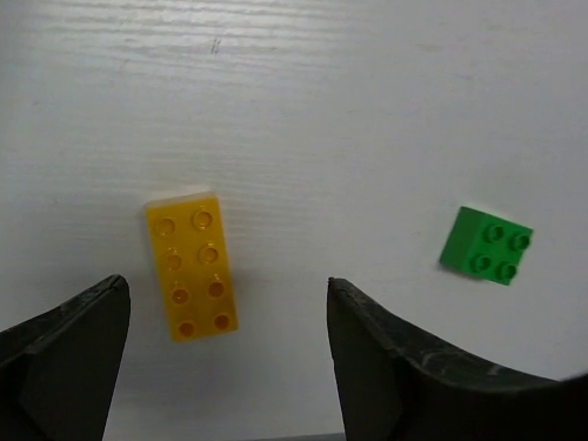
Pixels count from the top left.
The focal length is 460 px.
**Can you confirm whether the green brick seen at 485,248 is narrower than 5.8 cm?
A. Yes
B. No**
A. Yes

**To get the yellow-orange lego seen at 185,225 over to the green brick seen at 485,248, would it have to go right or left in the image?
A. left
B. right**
B. right

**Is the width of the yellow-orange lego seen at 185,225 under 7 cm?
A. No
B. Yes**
B. Yes

